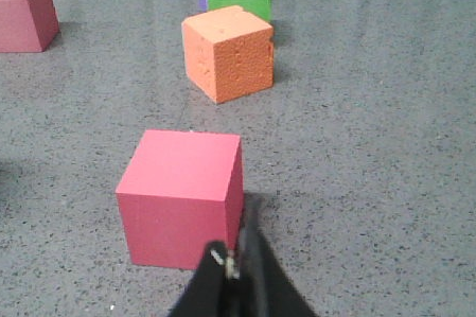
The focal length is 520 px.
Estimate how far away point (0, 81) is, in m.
0.517
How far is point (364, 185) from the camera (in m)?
0.369
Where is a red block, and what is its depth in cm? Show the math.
Pixel: (180, 188)
Edge pixels: (175, 266), (182, 132)
Span in the image = sqrt((182 - 175)^2 + (266 - 132)^2) = 134 px
True span ≈ 8.1 cm
Distance = focal length * true span / span in the image = 520 * 8.1 / 134 = 31.4 cm
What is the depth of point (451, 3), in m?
0.619
